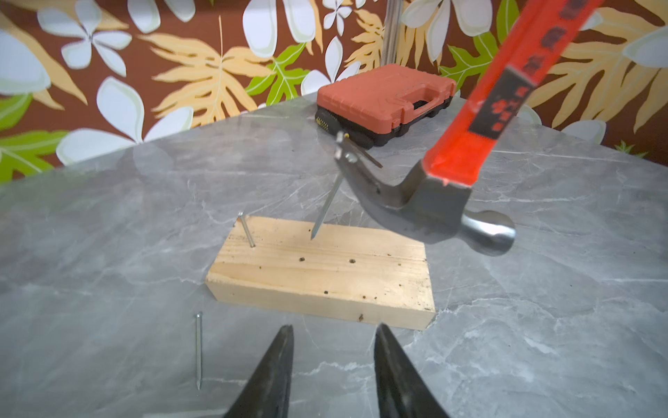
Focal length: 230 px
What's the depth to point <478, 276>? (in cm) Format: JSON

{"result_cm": 25.7}

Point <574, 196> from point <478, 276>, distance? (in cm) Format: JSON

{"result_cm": 23.4}

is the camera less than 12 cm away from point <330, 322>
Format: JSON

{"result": false}

